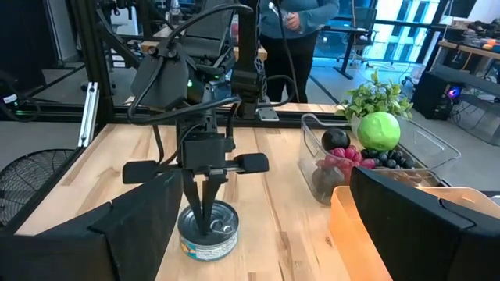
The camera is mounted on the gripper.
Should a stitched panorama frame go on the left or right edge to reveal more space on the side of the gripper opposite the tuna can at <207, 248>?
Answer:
right
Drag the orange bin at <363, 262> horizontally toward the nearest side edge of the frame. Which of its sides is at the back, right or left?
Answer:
left
